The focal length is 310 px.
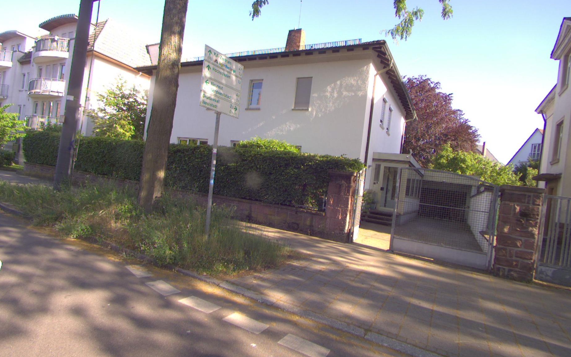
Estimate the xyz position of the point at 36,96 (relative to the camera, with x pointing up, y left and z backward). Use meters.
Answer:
(6.15, 19.43, -24.27)

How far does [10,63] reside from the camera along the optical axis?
3013cm

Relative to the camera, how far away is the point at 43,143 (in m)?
15.2

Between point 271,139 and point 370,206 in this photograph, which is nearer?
point 370,206

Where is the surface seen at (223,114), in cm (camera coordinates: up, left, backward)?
(115, 114, -571)

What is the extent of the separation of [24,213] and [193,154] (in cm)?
480

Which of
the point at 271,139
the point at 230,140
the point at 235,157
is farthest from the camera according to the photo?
the point at 230,140

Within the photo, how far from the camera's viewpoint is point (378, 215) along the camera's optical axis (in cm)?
1427

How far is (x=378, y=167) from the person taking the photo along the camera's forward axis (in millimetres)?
15863

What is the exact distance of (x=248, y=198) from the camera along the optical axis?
9424 mm

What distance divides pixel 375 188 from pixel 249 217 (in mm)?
7593

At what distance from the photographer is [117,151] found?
40.9 feet

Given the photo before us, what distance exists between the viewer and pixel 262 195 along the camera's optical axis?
9.05 meters

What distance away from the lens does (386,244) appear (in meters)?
8.50

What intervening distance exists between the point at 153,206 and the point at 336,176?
4.39m

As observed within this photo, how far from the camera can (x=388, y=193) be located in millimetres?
16227

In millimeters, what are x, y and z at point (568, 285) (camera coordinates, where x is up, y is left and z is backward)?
(-1975, -5411, -5777)

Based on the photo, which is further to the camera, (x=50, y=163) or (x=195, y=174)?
(x=50, y=163)

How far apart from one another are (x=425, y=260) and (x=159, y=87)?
22.7ft

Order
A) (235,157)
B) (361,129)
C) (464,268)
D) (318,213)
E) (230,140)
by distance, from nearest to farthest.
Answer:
(464,268) < (318,213) < (235,157) < (361,129) < (230,140)

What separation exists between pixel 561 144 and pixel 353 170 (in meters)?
13.2

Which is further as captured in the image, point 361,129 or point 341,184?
point 361,129

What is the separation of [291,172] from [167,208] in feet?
11.4
